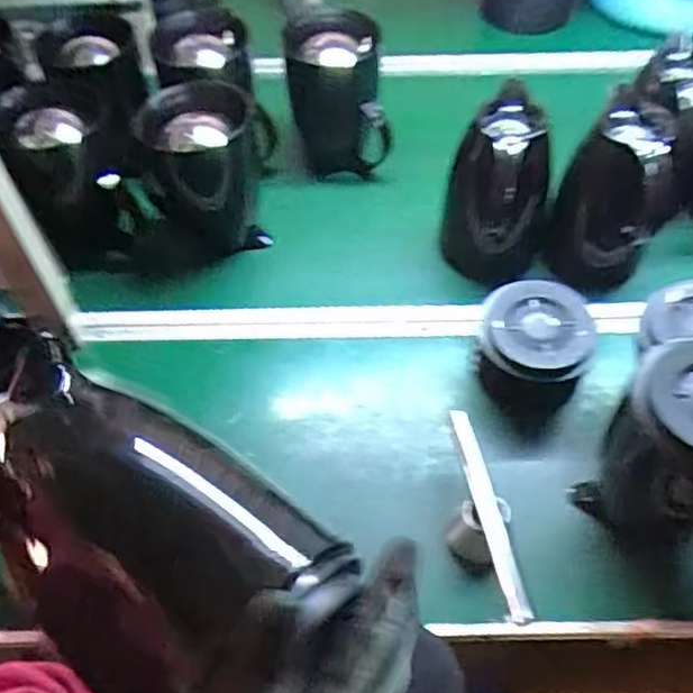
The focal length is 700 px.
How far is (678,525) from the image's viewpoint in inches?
25.45

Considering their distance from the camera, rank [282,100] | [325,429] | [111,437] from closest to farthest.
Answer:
1. [111,437]
2. [325,429]
3. [282,100]

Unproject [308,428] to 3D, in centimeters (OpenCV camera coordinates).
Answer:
(-4.1, 8.8, 75.0)

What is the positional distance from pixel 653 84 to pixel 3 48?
0.87 metres

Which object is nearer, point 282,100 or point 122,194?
point 122,194

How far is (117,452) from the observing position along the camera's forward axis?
14.34 inches

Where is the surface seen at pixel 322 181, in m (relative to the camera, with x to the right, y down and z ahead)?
(-0.034, -0.238, 0.999)

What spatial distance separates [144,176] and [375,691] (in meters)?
0.74

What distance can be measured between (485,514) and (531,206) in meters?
0.39

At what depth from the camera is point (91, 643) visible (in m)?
0.32

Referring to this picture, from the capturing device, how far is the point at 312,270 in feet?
3.17

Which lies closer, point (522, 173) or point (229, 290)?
point (522, 173)

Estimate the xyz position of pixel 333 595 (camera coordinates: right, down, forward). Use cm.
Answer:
(-0.6, 11.0, 30.8)

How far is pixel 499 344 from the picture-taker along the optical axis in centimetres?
73.2

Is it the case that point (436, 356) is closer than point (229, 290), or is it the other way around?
point (436, 356)

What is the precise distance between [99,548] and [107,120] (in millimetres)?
666

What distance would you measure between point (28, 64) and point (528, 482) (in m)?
0.88

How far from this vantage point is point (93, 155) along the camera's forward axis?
2.861 feet

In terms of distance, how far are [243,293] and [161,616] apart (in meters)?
0.67

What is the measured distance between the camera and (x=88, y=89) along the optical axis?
85.5 cm

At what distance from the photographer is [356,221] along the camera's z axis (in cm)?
97.5

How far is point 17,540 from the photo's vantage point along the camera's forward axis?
348 millimetres

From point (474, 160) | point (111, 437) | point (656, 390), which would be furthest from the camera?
point (474, 160)
